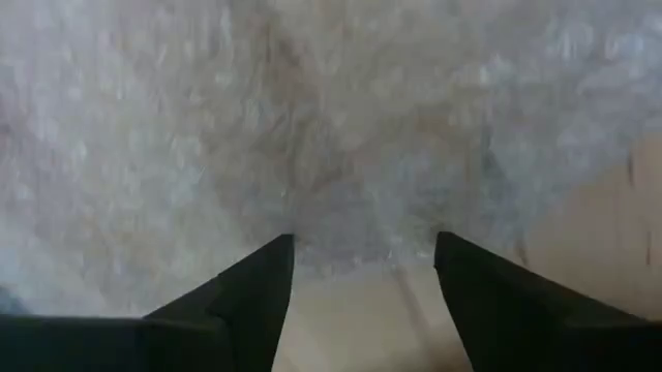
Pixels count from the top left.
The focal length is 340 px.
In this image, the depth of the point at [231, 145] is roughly one hundred one millimetres.
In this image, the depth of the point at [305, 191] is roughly one hundred six millimetres.
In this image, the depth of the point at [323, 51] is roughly eighty-eight millimetres.
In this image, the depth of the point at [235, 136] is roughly ninety-nine millimetres.
